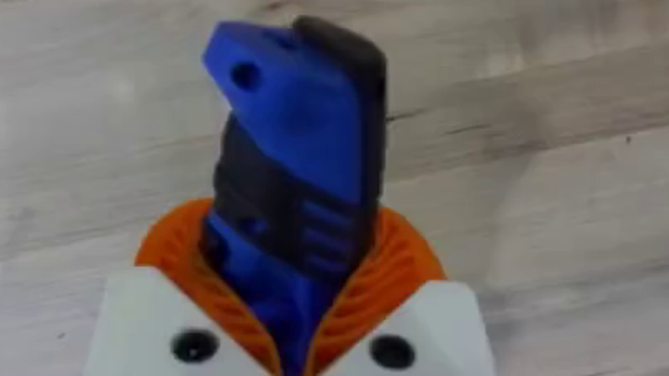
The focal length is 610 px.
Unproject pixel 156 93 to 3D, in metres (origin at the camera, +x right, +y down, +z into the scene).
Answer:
(-0.101, -0.054, 0.335)

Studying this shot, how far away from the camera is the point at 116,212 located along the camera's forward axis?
0.343 meters

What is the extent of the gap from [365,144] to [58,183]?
0.851 feet

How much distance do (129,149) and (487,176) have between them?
0.676 feet

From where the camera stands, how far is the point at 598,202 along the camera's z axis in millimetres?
366

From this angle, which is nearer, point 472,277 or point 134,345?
point 134,345

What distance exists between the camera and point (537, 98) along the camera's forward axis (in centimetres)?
35.3

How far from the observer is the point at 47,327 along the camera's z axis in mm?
349

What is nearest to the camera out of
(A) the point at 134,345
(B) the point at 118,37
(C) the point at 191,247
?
(A) the point at 134,345

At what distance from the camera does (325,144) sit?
0.451 ft

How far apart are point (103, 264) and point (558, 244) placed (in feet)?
0.876

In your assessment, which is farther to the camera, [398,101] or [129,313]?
[398,101]

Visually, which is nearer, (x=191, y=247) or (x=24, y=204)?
(x=191, y=247)

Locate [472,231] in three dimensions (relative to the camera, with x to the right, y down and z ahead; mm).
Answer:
(79, 25, 362)

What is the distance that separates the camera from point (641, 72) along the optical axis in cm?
35.7

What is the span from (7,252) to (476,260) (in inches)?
10.87

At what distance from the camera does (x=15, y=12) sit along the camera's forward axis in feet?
1.056

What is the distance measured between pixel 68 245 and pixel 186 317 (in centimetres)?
25.3

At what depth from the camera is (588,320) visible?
0.375m

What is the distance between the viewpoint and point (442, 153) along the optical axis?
354 mm

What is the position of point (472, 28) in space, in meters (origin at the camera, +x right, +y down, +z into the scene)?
(0.076, -0.088, 0.345)

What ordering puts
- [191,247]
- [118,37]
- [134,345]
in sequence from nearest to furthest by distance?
[134,345], [191,247], [118,37]

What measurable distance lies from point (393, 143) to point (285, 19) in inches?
3.64
